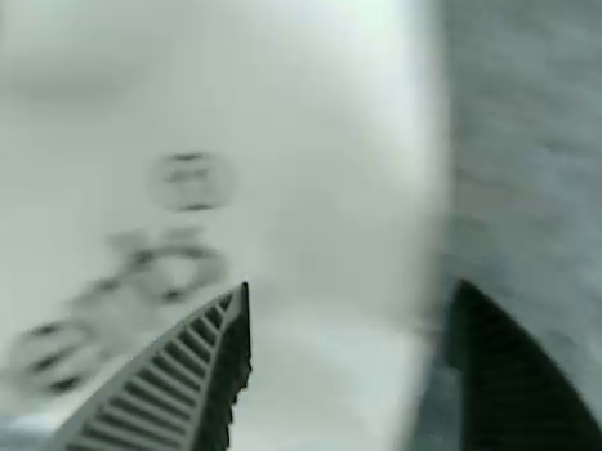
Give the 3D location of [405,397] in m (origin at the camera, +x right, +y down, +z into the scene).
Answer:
(0.028, 0.047, 0.160)

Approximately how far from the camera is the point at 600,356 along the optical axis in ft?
0.505

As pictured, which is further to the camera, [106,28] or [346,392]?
[346,392]

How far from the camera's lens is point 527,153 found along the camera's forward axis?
0.434 ft

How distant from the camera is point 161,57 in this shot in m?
0.124

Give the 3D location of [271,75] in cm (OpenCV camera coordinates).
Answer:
(-0.6, -3.2, 12.5)

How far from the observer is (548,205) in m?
0.137

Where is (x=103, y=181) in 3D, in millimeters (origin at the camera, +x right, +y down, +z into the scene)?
(-46, -10, 135)

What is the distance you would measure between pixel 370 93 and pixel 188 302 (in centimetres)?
6.9

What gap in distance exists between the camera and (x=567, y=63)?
0.124 m

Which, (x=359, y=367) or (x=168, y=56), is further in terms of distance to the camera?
(x=359, y=367)

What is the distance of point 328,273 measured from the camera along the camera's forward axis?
0.145m

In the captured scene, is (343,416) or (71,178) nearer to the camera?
(71,178)

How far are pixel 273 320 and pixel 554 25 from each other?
3.69 inches

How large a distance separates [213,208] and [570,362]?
0.332ft

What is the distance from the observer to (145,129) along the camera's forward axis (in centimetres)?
13.0

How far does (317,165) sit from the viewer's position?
133mm

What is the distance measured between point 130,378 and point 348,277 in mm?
63

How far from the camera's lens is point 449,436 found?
6.51 inches

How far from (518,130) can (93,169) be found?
0.097m

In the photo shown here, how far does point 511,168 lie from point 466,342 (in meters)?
0.047
